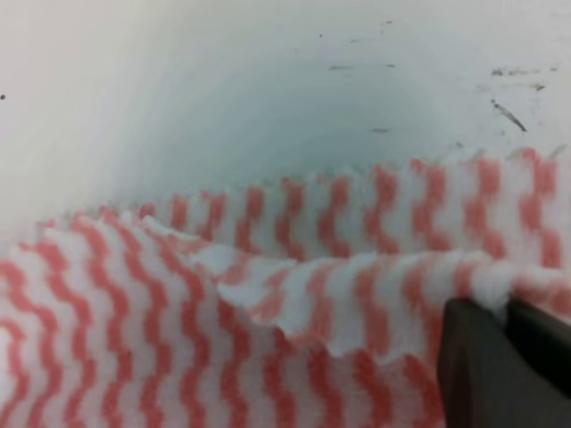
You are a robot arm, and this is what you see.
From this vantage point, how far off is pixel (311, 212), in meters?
0.170 meters

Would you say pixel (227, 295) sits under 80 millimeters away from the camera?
No

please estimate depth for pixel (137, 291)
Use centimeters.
17.5 centimeters

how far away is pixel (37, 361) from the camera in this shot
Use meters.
0.179 meters

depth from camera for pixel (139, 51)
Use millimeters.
215 millimeters

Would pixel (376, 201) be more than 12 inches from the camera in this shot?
No

